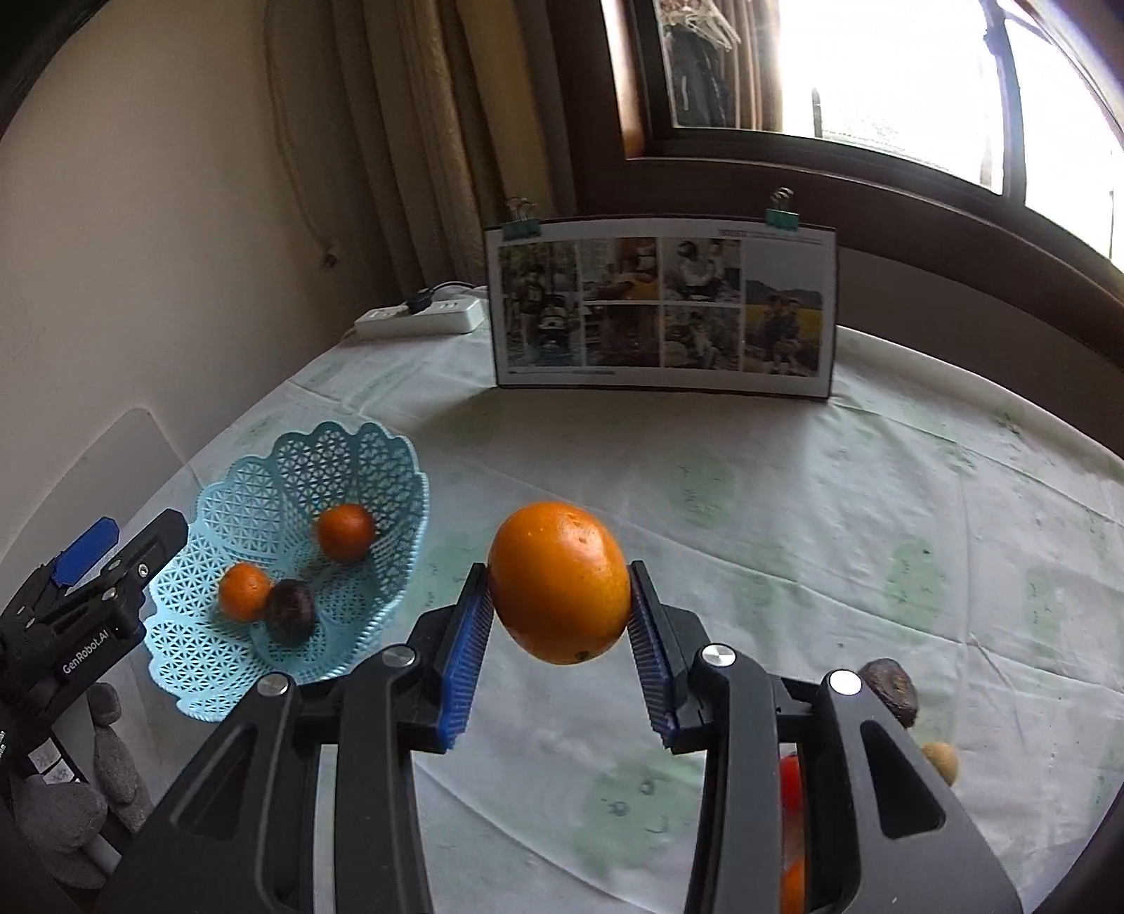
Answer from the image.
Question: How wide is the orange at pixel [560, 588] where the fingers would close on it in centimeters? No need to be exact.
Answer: 3 cm

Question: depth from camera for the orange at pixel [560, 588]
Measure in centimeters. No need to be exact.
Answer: 10 cm

